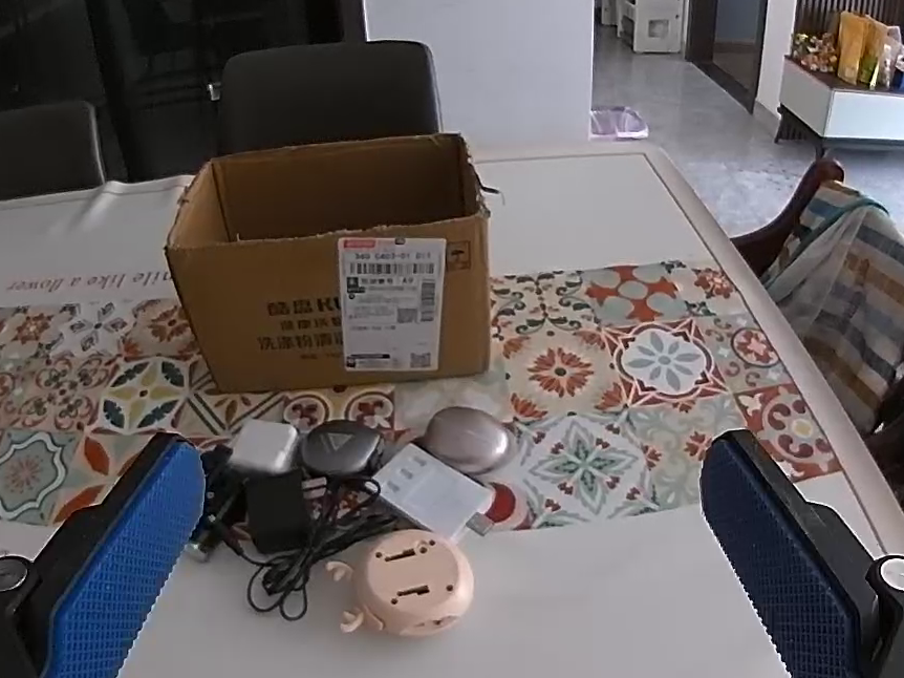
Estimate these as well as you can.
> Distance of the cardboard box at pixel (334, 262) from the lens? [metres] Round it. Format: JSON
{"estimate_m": 0.45}
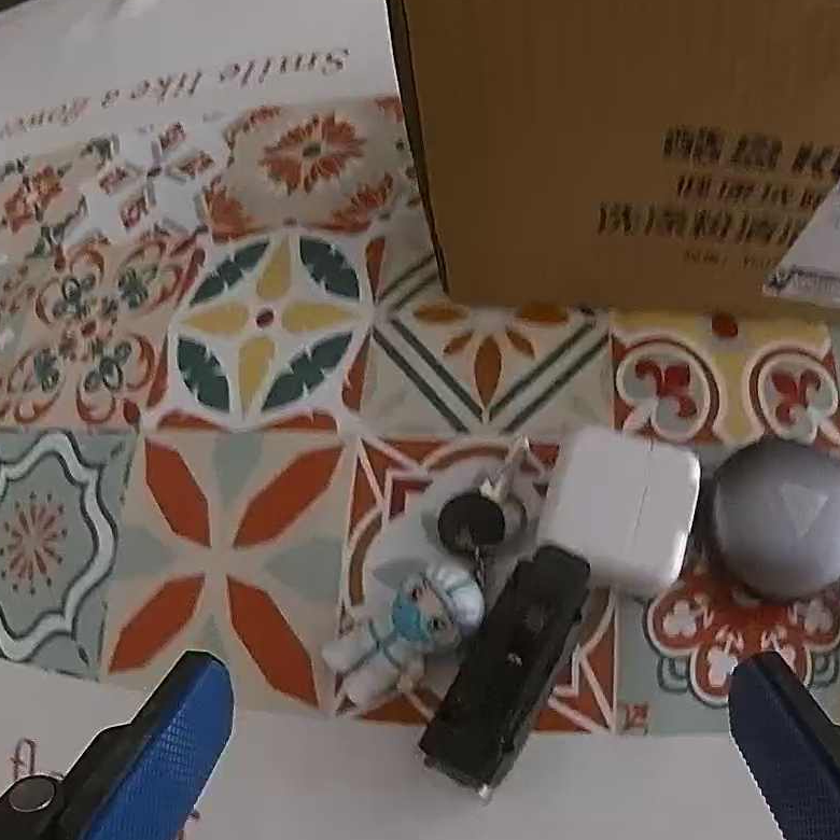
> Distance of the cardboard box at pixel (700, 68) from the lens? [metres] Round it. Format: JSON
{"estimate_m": 0.13}
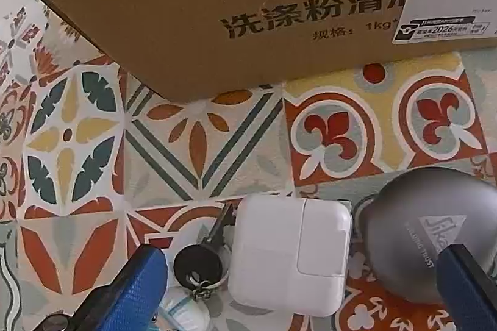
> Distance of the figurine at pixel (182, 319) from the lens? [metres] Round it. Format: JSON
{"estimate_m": 0.13}
